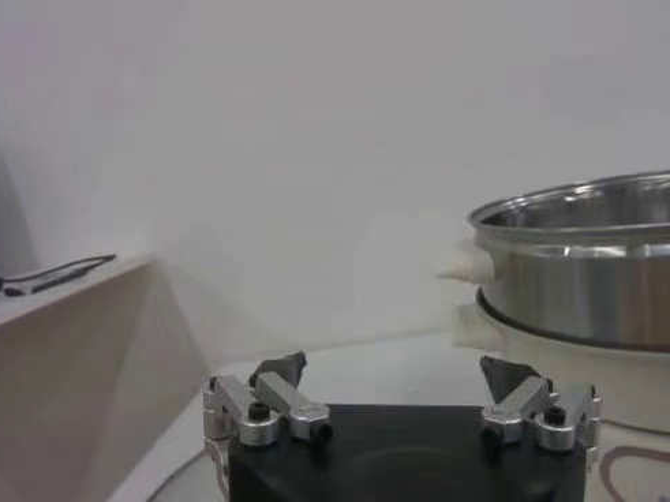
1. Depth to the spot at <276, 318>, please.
30.2 in
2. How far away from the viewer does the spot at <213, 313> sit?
30.8 in
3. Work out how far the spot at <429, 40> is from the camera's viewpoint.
26.0 in
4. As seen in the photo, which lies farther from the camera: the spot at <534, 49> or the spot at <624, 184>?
The spot at <534, 49>
